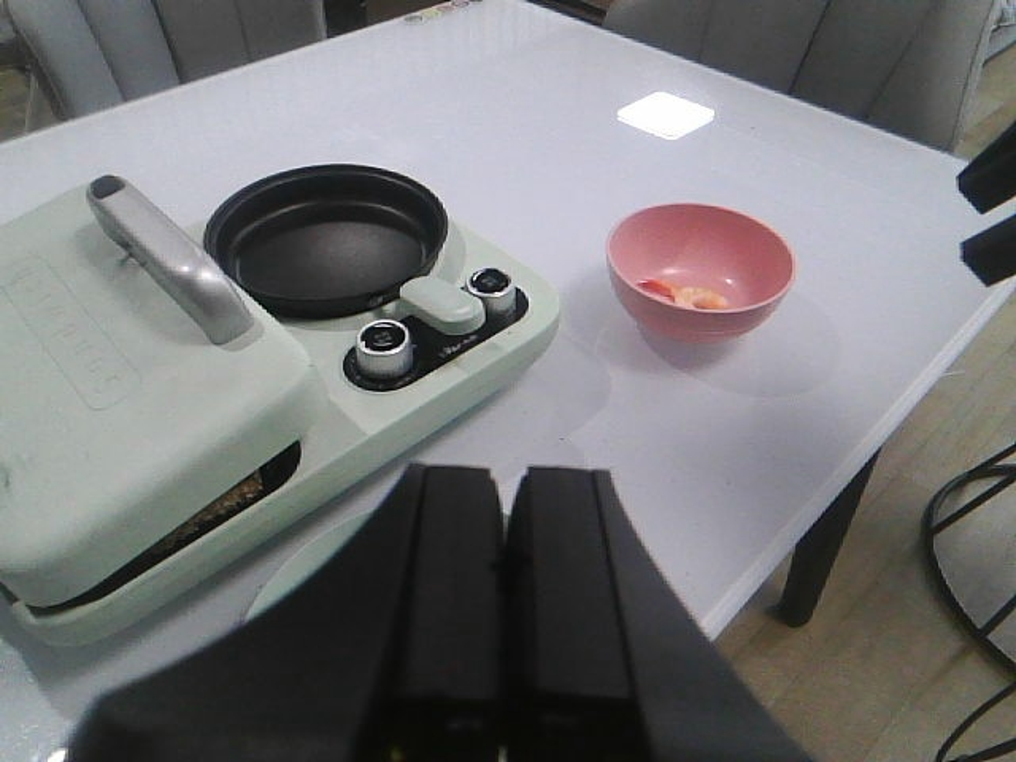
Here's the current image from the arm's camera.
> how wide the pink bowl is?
Measured across, the pink bowl comes to 13.3 cm.
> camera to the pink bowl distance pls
The pink bowl lies at roughly 62.0 cm from the camera.
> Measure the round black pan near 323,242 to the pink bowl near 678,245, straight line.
Measured in 3D, the distance from the round black pan near 323,242 to the pink bowl near 678,245 is 27.6 cm.
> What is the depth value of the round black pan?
The round black pan lies at roughly 57.7 cm from the camera.
